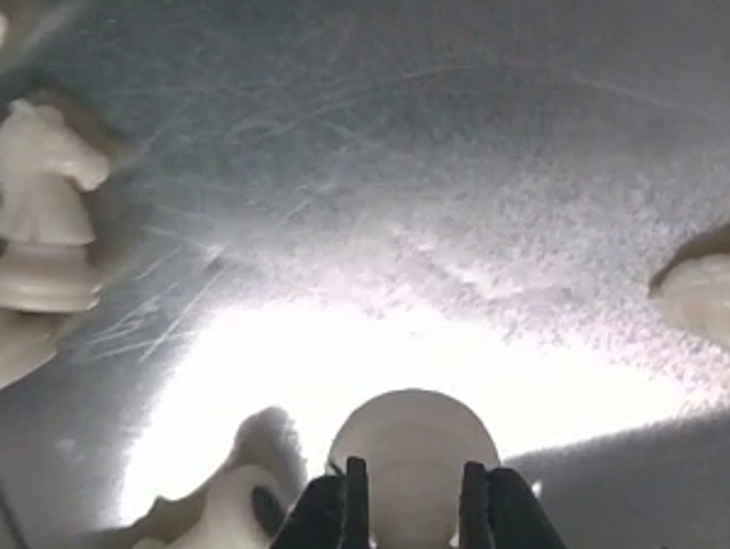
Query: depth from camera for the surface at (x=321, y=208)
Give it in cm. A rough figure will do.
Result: About 16 cm from the camera.
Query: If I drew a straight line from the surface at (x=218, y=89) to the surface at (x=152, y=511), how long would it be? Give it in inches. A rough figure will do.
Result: ~3 in
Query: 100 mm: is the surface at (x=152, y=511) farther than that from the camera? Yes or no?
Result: Yes.
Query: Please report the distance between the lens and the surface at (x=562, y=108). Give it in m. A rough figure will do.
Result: Maybe 0.15 m.
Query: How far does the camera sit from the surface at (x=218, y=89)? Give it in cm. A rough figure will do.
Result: Roughly 15 cm.
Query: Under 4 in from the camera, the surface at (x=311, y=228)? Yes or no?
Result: No.
